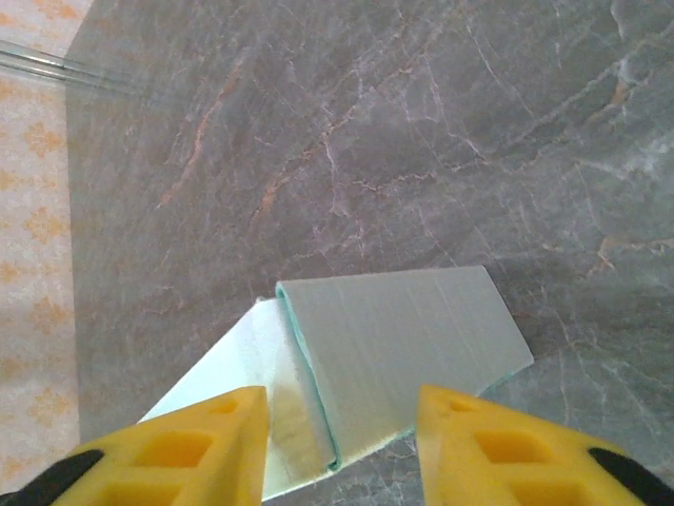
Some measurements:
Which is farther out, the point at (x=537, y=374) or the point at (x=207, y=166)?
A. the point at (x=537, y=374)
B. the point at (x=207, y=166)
B
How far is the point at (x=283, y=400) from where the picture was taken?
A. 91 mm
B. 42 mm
A
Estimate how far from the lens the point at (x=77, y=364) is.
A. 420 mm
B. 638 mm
B
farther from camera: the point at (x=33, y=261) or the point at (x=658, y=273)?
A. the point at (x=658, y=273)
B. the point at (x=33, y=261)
B
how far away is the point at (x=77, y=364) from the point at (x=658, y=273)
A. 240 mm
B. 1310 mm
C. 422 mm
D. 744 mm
D
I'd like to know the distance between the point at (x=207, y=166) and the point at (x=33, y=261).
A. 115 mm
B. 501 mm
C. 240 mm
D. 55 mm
B
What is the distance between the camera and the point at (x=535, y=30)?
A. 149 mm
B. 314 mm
A
